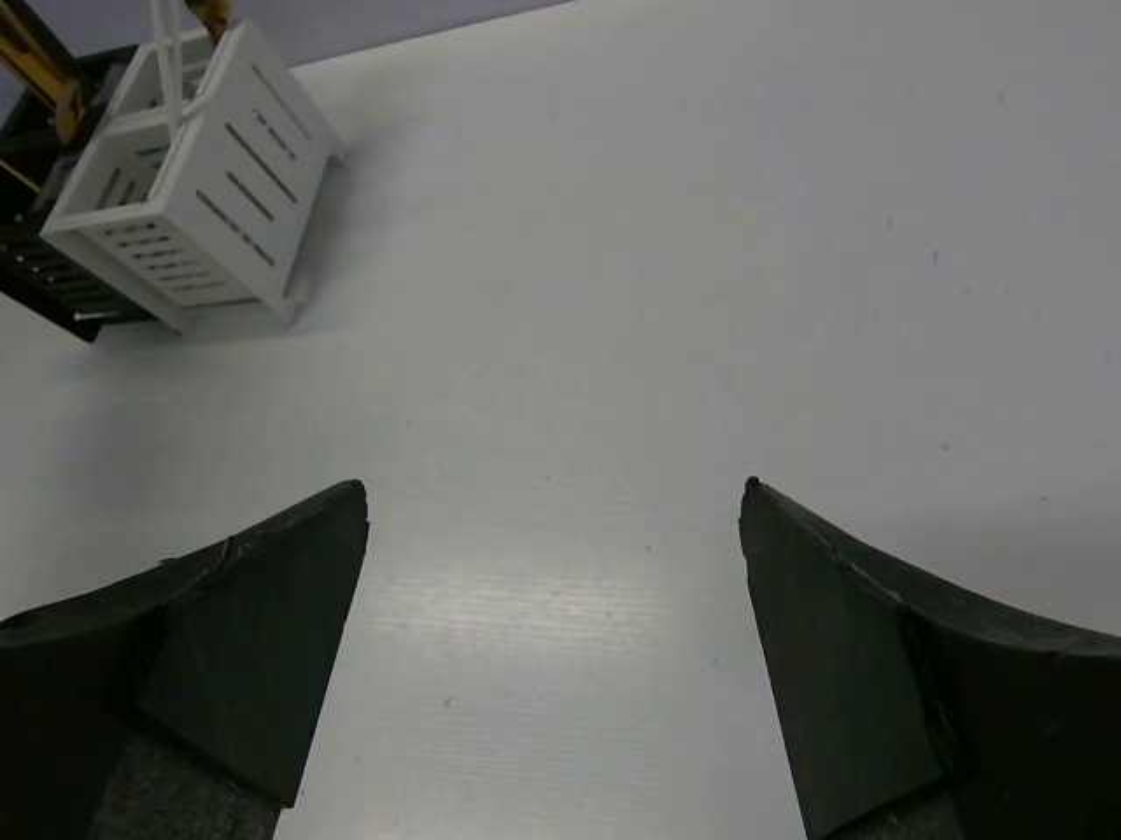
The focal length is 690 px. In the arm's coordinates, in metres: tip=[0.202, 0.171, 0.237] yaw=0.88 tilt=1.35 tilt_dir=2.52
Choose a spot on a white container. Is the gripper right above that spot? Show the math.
White container: at (188, 223)
Where the gripper would land: (705, 651)
Offset right in the image ≈ -0.293 m
Offset up in the image ≈ 0.256 m
Image right, in the arm's axes = (cos(yaw), sin(yaw)) = (cos(0.88), sin(0.88)) = (0.637, 0.771)
Image up, in the arm's axes = (-sin(yaw), cos(yaw)) = (-0.771, 0.637)
Move = offset right × image right + offset up × image up = -0.293 × (0.637, 0.771) + 0.256 × (-0.771, 0.637) = (-0.384, -0.063) m
Target = tip + move = (0.202, 0.171) + (-0.384, -0.063) = (-0.182, 0.108) m
Length of the move = √((-0.384)² + (-0.063)²) = 0.389 m
Lined up (within 0.02 m)? 0.389 ≥ 0.02, so no
